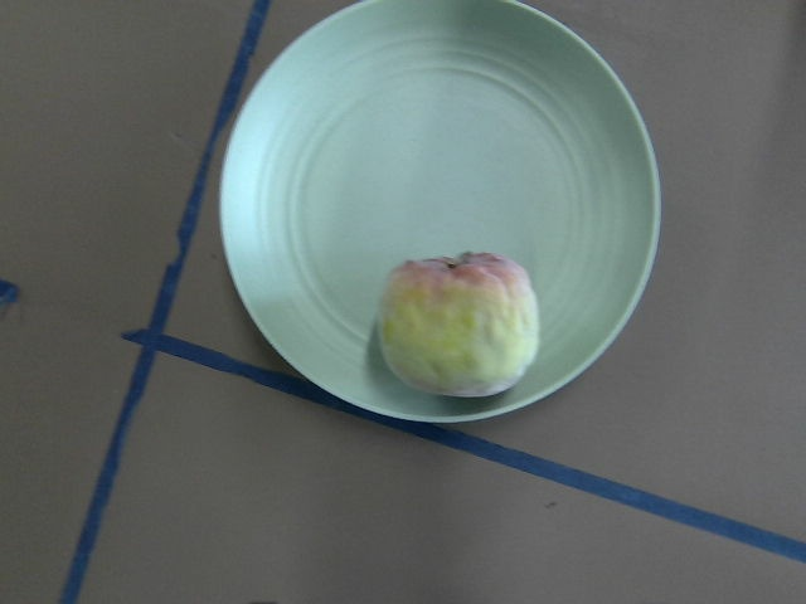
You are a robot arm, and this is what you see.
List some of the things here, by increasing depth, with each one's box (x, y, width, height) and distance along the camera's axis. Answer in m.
1. yellow and pink apple: [379, 253, 160, 143], 0.254 m
2. light green plate: [222, 0, 438, 422], 0.331 m

